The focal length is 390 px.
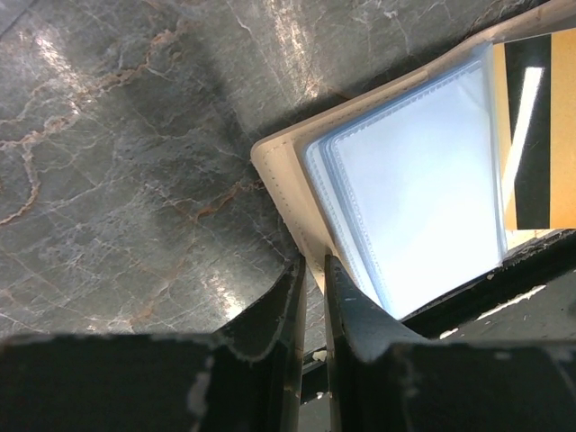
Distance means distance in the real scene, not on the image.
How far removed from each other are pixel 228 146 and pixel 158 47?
0.105ft

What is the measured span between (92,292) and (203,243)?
40 mm

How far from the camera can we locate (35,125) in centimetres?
10.5

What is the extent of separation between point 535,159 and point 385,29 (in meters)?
0.074

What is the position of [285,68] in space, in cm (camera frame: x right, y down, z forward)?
(0.0, -4.2, 11.2)

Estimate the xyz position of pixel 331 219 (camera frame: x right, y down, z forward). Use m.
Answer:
(0.015, 0.001, 0.133)

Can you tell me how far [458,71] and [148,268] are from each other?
0.392ft

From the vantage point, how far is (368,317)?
86 millimetres

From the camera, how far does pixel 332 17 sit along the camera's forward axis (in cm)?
10.7

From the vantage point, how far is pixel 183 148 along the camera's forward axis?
0.117 m

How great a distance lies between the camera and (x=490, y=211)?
148 millimetres

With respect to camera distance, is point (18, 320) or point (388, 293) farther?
point (388, 293)

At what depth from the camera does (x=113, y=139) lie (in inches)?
4.37

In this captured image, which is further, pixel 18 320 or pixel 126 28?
pixel 18 320

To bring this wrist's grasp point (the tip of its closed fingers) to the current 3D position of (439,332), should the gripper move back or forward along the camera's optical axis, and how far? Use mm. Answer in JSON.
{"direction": "forward", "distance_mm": 54}

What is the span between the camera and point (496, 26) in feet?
0.388

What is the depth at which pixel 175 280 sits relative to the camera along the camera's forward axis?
0.462 feet

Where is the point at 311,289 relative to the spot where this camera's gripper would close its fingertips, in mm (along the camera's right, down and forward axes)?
(0, 11, 12)

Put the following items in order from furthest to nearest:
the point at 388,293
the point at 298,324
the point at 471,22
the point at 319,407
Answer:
the point at 319,407 → the point at 388,293 → the point at 471,22 → the point at 298,324

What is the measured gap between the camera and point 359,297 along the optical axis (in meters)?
0.100

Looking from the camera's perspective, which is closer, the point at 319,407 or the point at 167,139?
the point at 167,139

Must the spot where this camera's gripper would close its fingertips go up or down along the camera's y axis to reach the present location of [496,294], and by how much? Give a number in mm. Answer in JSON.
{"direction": "down", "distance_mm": 24}

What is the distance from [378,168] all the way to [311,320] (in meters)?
0.079

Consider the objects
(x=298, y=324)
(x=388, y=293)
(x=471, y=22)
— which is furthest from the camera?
(x=388, y=293)

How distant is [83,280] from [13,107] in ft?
0.186

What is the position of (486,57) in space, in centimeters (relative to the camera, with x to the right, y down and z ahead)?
(6.3, -5.1, 11.9)

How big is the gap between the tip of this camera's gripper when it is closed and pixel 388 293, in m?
0.034
